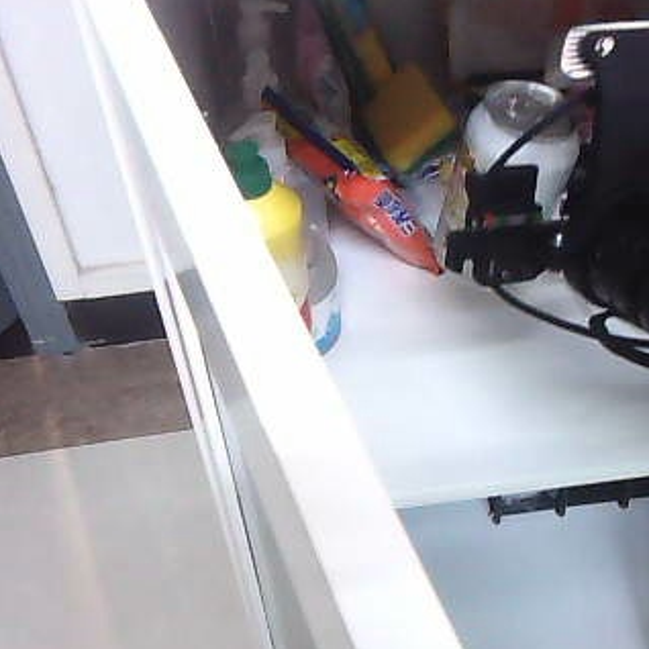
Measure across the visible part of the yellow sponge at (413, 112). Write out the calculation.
Actual size ≈ 7.2 cm
Edge pixels: (376, 140), (437, 94)
Size in the image = √((437 − 376)² + (140 − 94)²) = 76 px
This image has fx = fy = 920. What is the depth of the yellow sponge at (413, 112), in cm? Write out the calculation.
Depth = focal length × actual size ÷ size in the image = 920 × 7.2 ÷ 76 = 87.2 cm
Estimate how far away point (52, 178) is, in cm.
125.8
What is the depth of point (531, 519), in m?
1.165
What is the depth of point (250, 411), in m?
0.206
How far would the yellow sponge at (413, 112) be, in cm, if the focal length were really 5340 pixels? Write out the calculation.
Depth = focal length × actual size ÷ size in the image = 5340 × 7.2 ÷ 76 = 505.9 cm
